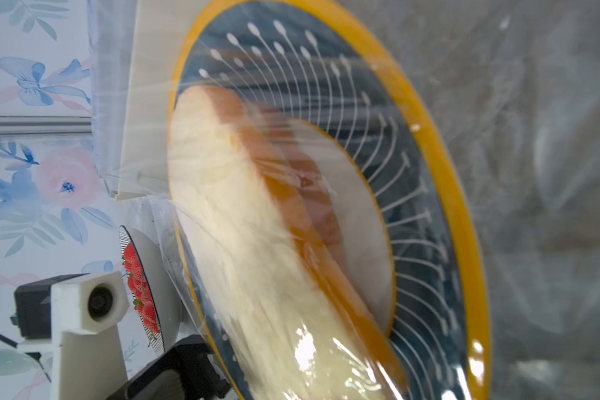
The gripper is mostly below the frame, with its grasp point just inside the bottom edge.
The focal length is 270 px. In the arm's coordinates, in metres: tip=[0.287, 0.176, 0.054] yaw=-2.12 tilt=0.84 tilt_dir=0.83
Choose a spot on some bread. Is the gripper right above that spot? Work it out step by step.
Bread: pixel (314, 354)
Going straight down, the gripper lands at: (345, 364)
Error right in the picture ≈ -0.015 m
Error up in the picture ≈ -0.004 m
Picture right, in the arm's axes = (cos(yaw), sin(yaw)) = (cos(-2.12), sin(-2.12)) = (-0.522, -0.853)
Picture up, in the arm's axes = (-sin(yaw), cos(yaw)) = (0.853, -0.522)
Move = error right · picture right + error up · picture up = -0.015 · (-0.522, -0.853) + (-0.004) · (0.853, -0.522) = (0.004, 0.015) m
Target = tip + move = (0.287, 0.176) + (0.004, 0.015) = (0.291, 0.191) m
Length of the move = √(0.004² + 0.015²) = 0.016 m
Lined up (within 0.02 m)? 0.016 < 0.02, so yes
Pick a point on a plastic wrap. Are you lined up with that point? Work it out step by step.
Plastic wrap: pixel (568, 88)
Going straight down, the gripper lands at: (345, 364)
Error right in the picture ≈ 0.042 m
Error up in the picture ≈ 0.089 m
Picture right, in the arm's axes = (cos(yaw), sin(yaw)) = (cos(-2.12), sin(-2.12)) = (-0.522, -0.853)
Picture up, in the arm's axes = (-sin(yaw), cos(yaw)) = (0.853, -0.522)
Move = error right · picture right + error up · picture up = 0.042 · (-0.522, -0.853) + 0.089 · (0.853, -0.522) = (0.054, -0.082) m
Target = tip + move = (0.287, 0.176) + (0.054, -0.082) = (0.341, 0.094) m
Length of the move = √(0.054² + (-0.082)²) = 0.098 m
Lined up (within 0.02 m)? 0.098 ≥ 0.02, so no
